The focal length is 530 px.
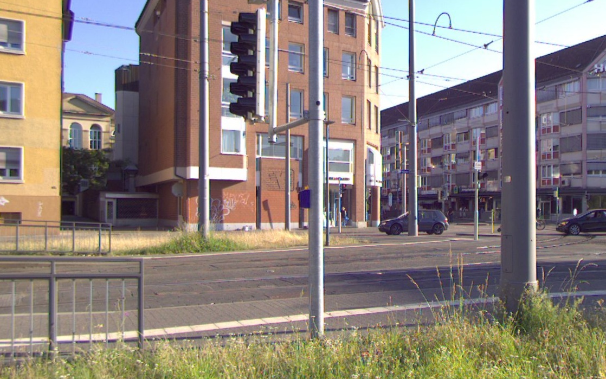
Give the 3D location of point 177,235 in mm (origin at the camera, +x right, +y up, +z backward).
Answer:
(-4175, -1476, -18316)

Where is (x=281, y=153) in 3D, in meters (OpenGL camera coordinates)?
(-1.49, 2.48, -38.48)

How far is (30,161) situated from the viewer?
30.5m

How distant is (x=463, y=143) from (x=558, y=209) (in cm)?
2031

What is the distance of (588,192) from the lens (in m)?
65.7

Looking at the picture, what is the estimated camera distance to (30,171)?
99.9 ft

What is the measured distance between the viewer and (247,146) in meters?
37.3

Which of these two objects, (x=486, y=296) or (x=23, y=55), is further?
(x=23, y=55)

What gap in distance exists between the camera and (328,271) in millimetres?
11020

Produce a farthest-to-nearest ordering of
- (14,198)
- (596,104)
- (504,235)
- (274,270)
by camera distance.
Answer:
(596,104), (14,198), (274,270), (504,235)

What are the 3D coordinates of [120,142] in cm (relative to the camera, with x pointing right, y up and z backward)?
(-2502, 615, -7624)

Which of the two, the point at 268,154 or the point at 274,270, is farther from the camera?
the point at 268,154

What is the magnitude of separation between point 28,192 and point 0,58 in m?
7.02

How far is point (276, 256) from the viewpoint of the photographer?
47.6 ft

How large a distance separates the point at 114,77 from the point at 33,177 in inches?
1955

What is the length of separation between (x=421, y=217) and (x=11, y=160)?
2277cm

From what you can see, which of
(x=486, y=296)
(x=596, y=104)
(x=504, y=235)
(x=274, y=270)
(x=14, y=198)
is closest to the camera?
(x=504, y=235)

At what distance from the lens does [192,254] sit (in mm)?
15142

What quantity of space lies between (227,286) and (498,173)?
17.6ft

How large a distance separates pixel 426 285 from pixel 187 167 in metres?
27.3

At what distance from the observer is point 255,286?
939 cm

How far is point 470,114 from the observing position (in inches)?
2986

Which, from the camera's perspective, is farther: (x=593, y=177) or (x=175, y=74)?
(x=593, y=177)
